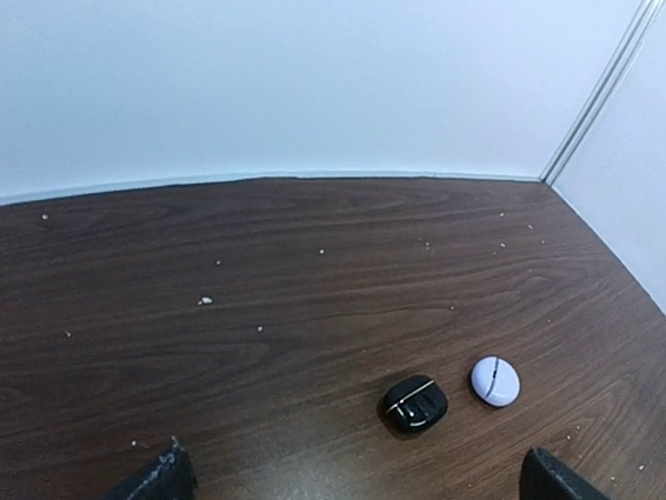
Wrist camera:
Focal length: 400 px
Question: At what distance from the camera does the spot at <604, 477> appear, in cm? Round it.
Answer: The z-distance from the camera to the spot at <604, 477> is 29 cm.

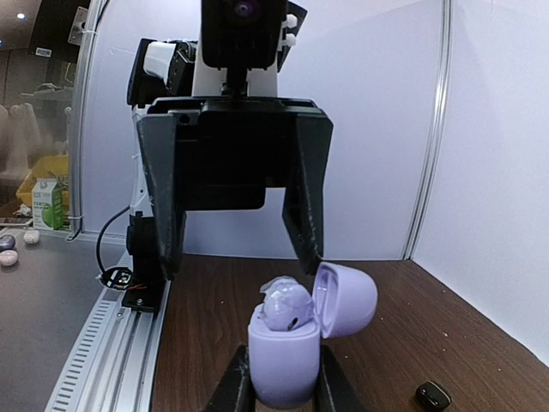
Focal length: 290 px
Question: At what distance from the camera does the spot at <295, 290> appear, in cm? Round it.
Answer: The z-distance from the camera to the spot at <295, 290> is 8 cm.

